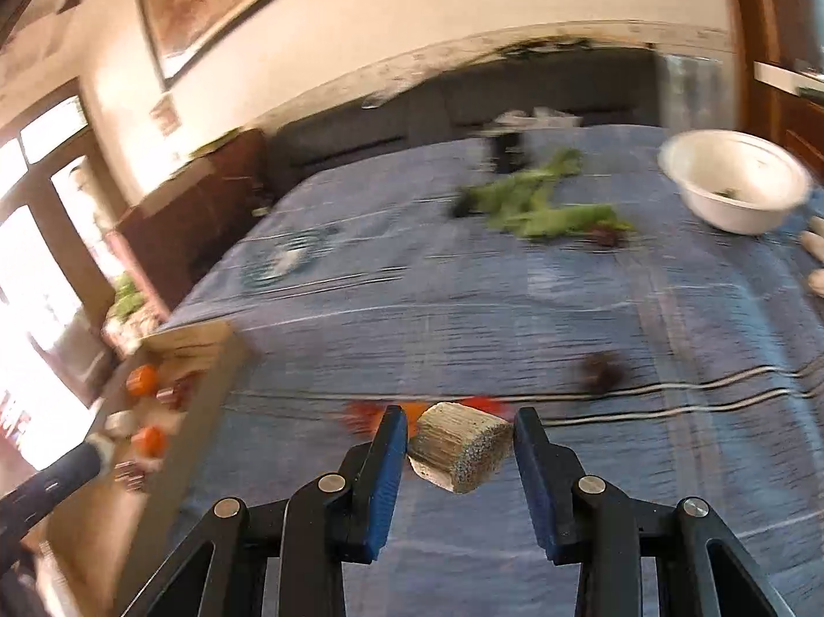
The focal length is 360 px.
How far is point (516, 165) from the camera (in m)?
0.423
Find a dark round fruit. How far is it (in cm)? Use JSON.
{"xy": [599, 373], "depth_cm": 17.5}
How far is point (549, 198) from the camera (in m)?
0.349
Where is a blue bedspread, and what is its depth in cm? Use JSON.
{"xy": [695, 446], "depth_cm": 14.3}
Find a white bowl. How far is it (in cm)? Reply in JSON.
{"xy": [736, 192], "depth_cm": 26.3}
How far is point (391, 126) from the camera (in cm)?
120.7
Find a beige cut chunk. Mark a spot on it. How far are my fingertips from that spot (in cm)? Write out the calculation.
Where the fingertips would meet: at (459, 421), depth: about 12.9 cm
Beige cut chunk: at (460, 453), depth: about 10.7 cm
Forward = object depth - fingertip depth = 10.7 - 12.9 = -2.2 cm
Right of the fingertips: about 0.0 cm
Down from the fingertips: about 0.4 cm
Straight-line distance = sqrt(forward^2 + right^2 + down^2) = sqrt((-2.2)^2 + 0.0^2 + 0.4^2) = 2.2 cm
